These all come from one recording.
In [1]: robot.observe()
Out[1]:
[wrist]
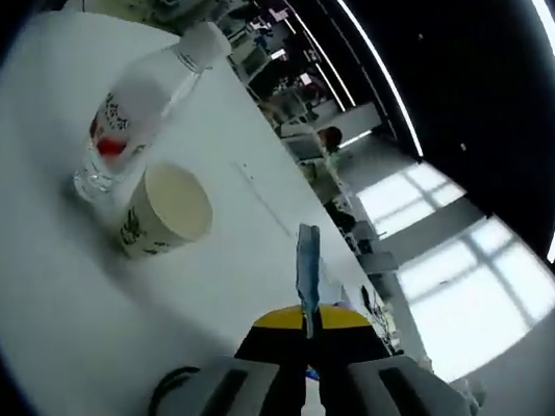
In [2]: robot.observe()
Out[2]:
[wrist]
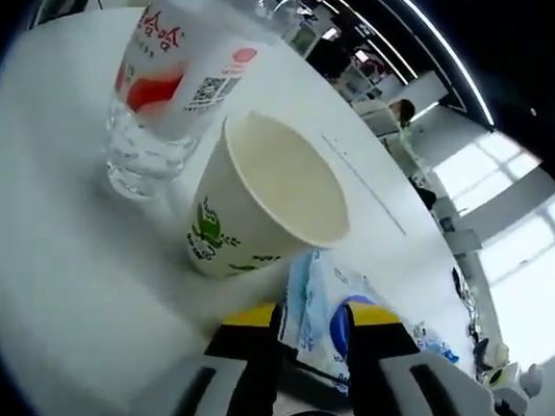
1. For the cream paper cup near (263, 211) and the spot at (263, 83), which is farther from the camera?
The spot at (263, 83).
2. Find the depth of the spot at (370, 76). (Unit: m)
Approximately 4.73m.
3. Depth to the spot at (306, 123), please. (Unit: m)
Approximately 0.37m.
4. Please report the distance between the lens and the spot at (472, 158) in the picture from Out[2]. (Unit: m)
Approximately 2.80m.
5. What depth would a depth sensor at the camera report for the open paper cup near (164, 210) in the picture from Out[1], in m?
Approximately 0.15m.
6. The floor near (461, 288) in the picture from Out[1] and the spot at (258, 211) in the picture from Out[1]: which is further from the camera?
The floor near (461, 288) in the picture from Out[1].
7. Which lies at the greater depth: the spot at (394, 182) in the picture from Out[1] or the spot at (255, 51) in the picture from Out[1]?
The spot at (394, 182) in the picture from Out[1].
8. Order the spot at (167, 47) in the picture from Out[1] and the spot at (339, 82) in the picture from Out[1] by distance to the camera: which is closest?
The spot at (167, 47) in the picture from Out[1].
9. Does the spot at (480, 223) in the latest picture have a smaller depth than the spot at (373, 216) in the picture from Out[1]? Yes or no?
Yes.
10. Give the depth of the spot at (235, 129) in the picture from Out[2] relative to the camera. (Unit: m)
Approximately 0.09m.
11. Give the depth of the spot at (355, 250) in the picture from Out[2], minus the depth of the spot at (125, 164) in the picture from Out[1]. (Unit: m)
0.13m.
